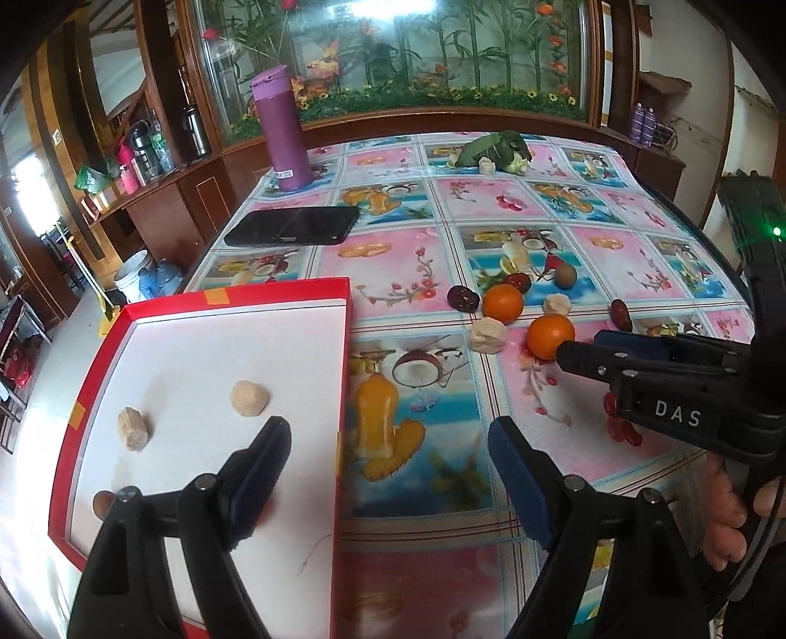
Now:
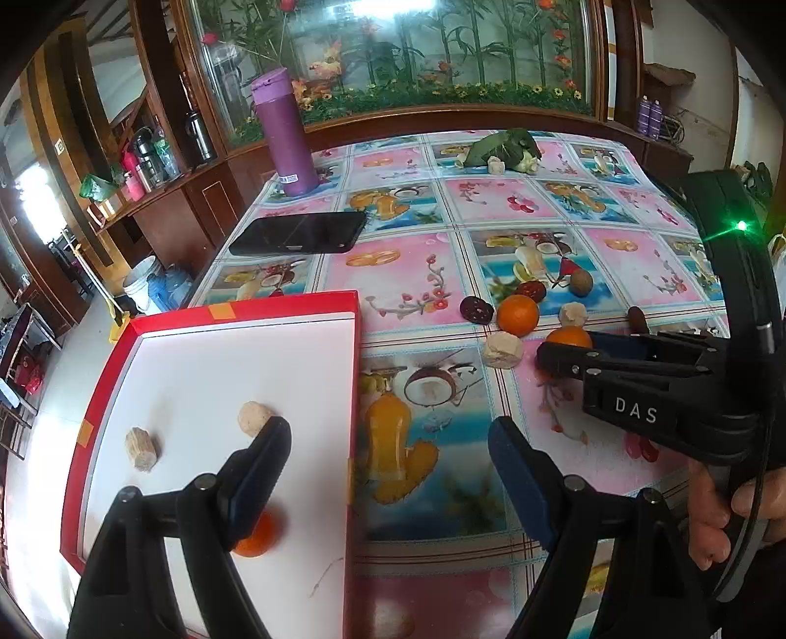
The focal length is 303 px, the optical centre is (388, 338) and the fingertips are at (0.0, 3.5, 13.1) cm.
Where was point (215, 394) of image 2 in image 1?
[208, 375]
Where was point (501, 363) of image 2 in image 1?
[486, 348]
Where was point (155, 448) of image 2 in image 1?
[147, 427]
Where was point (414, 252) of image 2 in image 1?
[405, 245]
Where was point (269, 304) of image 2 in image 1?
[263, 290]
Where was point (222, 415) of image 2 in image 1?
[215, 395]
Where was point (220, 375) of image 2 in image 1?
[214, 357]
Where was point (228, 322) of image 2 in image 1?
[222, 308]
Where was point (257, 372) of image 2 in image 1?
[250, 355]
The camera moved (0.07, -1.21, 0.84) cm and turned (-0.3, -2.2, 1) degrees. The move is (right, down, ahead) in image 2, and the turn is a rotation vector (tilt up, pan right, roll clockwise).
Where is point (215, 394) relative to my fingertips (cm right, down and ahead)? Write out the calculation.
Match in image 1: (208, 375)
Lens distortion: too large to triangulate
Estimated depth ≈ 20.2 cm
Right of the camera ≈ -13.3 cm
Down from the camera ≈ 4.3 cm
From the fingertips = (right, down, depth) - fingertips = (-13.3, 4.3, 20.2) - (0.0, 3.5, 13.1) = (-13.3, 0.8, 7.1) cm
Is that point where the fingertips would close? no
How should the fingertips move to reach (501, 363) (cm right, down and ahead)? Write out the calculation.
Match in image 1: (486, 348)
Lens distortion: too large to triangulate
Estimated depth ≈ 18.8 cm
Right of the camera ≈ 7.4 cm
Down from the camera ≈ 1.6 cm
From the fingertips = (right, down, depth) - fingertips = (7.4, 1.6, 18.8) - (0.0, 3.5, 13.1) = (7.4, -1.9, 5.7) cm
Is that point where the fingertips would close? no
